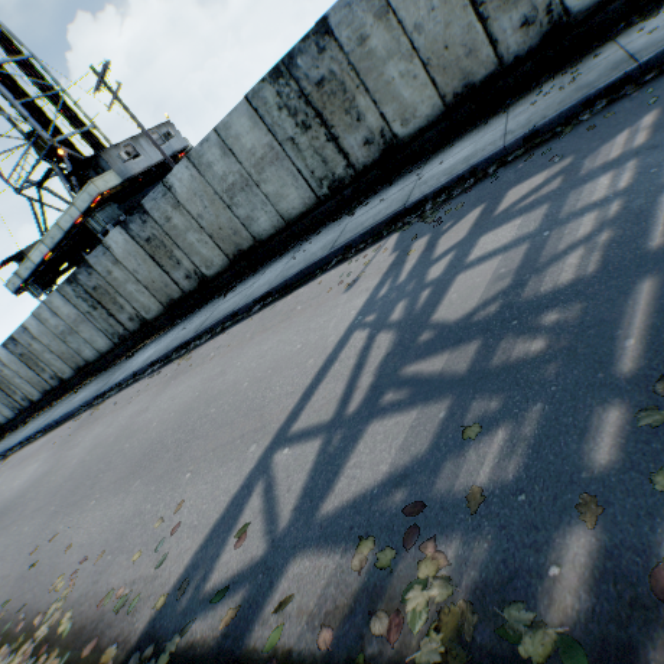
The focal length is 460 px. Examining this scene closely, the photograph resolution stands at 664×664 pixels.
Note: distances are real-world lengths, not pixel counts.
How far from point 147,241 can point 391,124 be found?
8.38m

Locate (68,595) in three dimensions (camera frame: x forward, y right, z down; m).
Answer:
(5.06, -2.95, 2.97)

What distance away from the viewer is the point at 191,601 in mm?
3543

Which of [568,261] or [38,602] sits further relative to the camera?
[38,602]

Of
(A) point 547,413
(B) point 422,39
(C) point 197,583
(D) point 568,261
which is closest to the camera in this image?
(A) point 547,413

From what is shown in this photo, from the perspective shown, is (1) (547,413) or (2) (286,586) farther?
(2) (286,586)

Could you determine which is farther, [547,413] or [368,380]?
[368,380]

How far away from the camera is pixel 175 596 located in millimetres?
3728

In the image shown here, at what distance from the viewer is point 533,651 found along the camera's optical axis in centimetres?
181

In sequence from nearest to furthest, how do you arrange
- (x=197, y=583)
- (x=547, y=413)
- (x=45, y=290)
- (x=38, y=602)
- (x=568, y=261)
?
(x=547, y=413), (x=197, y=583), (x=568, y=261), (x=38, y=602), (x=45, y=290)

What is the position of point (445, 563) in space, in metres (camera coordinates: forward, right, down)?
(2.39, 0.61, 1.24)

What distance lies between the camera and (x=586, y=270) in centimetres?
368

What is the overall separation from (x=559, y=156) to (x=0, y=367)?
982 inches

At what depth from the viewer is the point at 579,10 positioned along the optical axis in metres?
8.42

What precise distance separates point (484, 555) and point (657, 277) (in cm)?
222

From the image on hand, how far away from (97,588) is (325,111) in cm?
999

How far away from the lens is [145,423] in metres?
8.93

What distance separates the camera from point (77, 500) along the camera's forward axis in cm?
781

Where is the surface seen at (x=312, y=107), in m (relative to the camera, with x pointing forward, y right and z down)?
(10.80, -0.43, -5.03)

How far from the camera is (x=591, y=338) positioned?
9.97ft

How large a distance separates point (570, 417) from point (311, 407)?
279 cm

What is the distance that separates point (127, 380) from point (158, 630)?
11.7 metres

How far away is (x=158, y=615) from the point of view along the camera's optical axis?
3.67 meters
